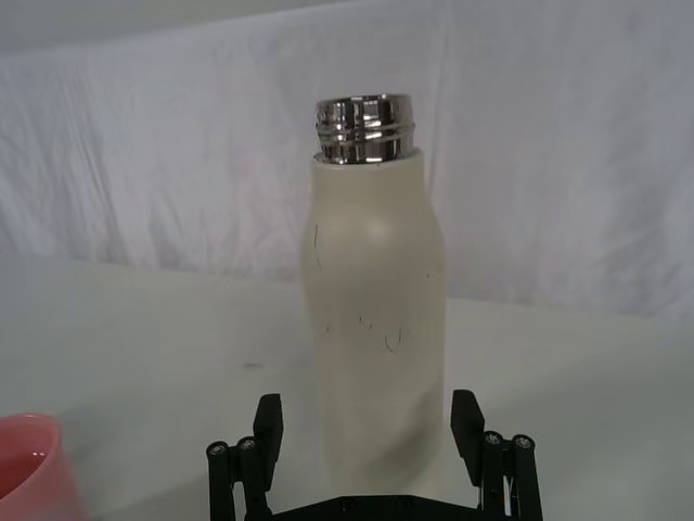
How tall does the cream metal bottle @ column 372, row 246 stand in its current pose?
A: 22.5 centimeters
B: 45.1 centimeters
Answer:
A
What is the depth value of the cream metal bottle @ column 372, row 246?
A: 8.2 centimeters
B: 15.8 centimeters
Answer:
B
